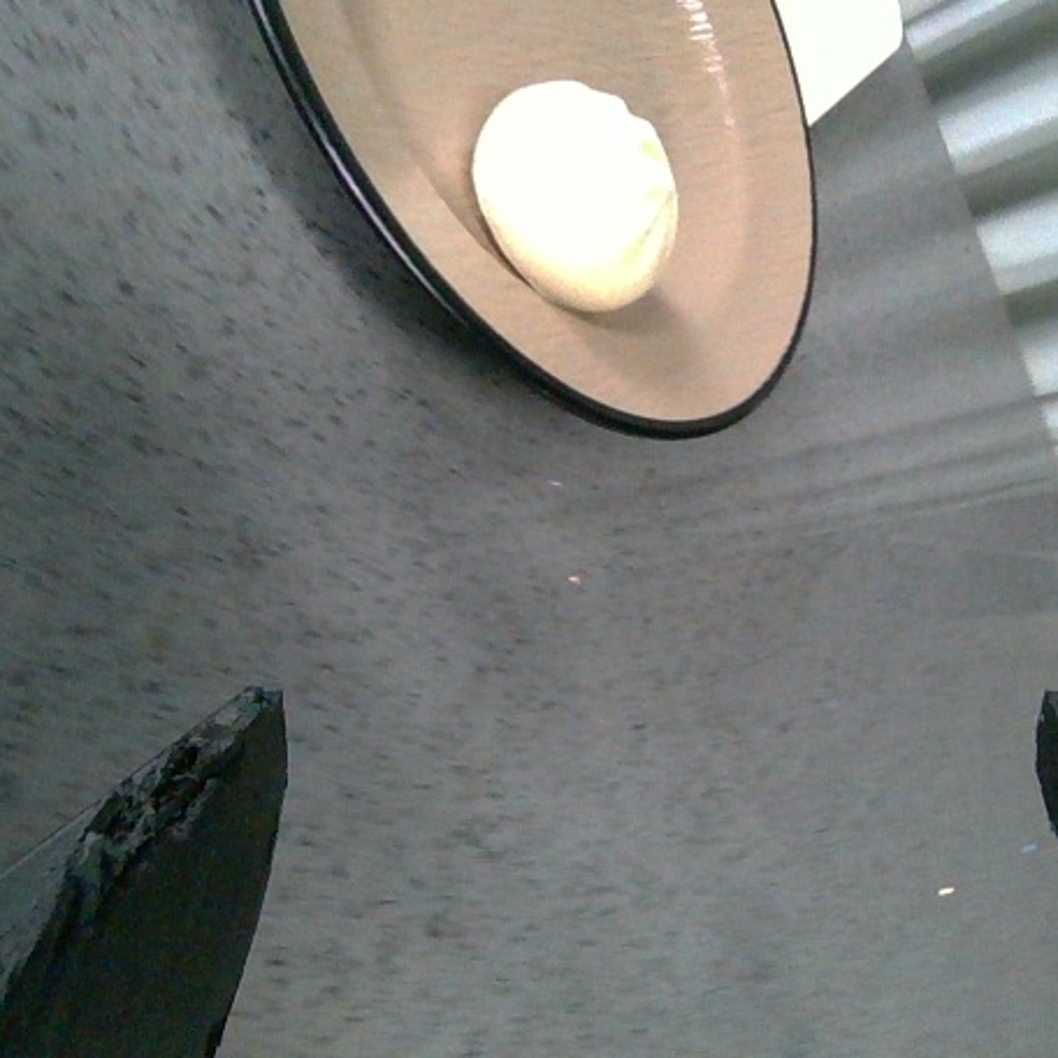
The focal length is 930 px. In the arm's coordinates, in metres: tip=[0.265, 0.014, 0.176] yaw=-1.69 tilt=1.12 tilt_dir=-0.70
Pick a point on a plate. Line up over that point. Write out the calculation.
Plate: at (400, 42)
Where the gripper would land: (137, 755)
Gap right in the picture ≈ 0.026 m
Gap up in the picture ≈ 0.175 m
Picture right, in the arm's axes = (cos(yaw), sin(yaw)) = (cos(-1.69), sin(-1.69)) = (-0.119, -0.993)
Picture up, in the arm's axes = (-sin(yaw), cos(yaw)) = (0.993, -0.119)
Move = gap right · picture right + gap up · picture up = 0.026 · (-0.119, -0.993) + 0.175 · (0.993, -0.119) = (0.171, -0.047) m
New position = tip + move = (0.265, 0.014) + (0.171, -0.047) = (0.436, -0.033) m
Distance to move = √(0.171² + (-0.047)²) = 0.177 m
Lined up to begin with (within 0.02 m)? 0.177 ≥ 0.02, so no
